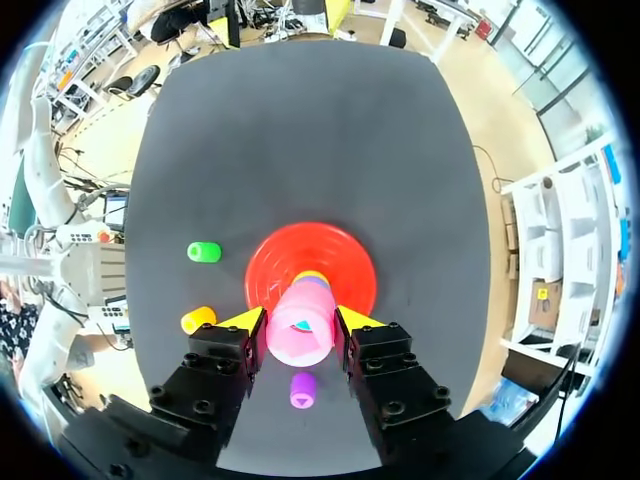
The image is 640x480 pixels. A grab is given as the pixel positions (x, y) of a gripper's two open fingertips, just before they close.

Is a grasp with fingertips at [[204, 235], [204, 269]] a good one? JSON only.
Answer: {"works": true}

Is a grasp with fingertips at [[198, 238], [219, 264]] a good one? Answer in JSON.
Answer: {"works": true}

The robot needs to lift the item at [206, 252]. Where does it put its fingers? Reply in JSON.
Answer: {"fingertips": [[207, 269], [208, 235]]}

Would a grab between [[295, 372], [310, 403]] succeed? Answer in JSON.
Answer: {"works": true}

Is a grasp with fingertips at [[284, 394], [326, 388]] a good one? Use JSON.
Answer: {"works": true}

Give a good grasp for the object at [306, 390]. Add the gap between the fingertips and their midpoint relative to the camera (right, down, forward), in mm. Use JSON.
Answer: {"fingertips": [[283, 386], [322, 390]], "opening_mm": 55, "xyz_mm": [-7, 217, 238]}

